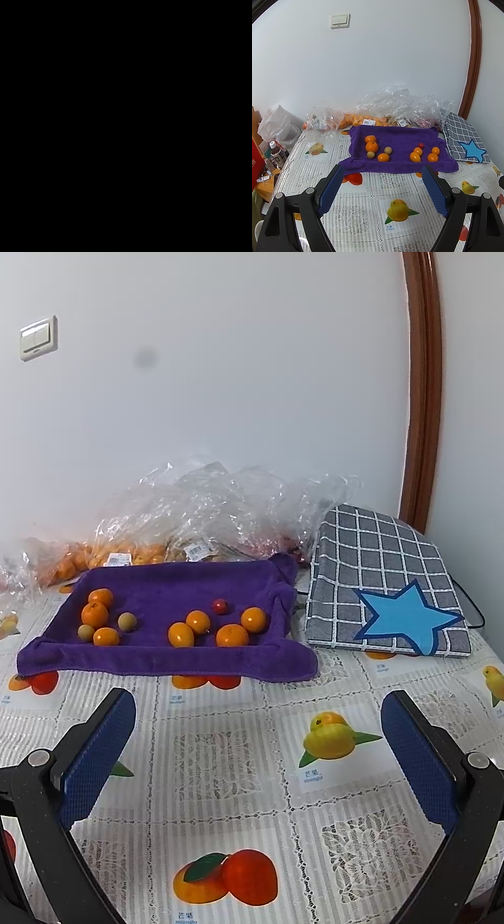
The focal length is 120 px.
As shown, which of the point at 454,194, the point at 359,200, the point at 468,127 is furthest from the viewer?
the point at 468,127

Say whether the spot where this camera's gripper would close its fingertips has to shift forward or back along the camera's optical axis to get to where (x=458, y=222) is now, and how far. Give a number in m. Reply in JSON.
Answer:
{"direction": "back", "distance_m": 0.090}

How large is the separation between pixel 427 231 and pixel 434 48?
2.536ft

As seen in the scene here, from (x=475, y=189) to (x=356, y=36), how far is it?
0.789 metres

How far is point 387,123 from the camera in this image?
56.0cm

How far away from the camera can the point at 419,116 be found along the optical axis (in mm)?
566

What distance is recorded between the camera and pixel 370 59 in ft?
1.692

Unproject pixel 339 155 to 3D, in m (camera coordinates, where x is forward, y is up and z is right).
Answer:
(0.385, -0.099, -0.131)

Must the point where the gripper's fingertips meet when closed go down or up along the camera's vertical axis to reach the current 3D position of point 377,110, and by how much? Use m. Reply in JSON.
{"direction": "up", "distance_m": 0.118}

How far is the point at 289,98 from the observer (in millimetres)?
536

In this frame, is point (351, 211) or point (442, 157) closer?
point (351, 211)

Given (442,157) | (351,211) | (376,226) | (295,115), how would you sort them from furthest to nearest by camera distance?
(295,115) > (442,157) > (351,211) > (376,226)

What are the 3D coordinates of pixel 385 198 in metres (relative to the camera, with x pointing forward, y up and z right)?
(0.259, -0.181, 0.018)

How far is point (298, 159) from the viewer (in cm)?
34.0

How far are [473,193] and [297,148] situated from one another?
0.647m

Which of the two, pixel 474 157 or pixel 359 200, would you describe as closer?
pixel 359 200

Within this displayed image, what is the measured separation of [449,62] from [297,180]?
89.6cm

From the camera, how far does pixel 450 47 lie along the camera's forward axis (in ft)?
1.625

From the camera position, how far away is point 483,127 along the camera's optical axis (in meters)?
0.525

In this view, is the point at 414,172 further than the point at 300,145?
No

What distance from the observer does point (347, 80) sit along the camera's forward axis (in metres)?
0.551

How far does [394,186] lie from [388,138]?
22.2 cm

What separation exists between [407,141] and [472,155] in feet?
0.987

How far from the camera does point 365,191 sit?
0.896ft

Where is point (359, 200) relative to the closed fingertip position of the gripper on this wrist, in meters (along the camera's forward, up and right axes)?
(0.122, -0.139, -0.053)

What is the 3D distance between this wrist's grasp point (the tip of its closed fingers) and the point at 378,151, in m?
0.286

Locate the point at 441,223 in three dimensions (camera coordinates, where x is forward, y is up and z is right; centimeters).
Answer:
(18.5, -23.3, 15.2)
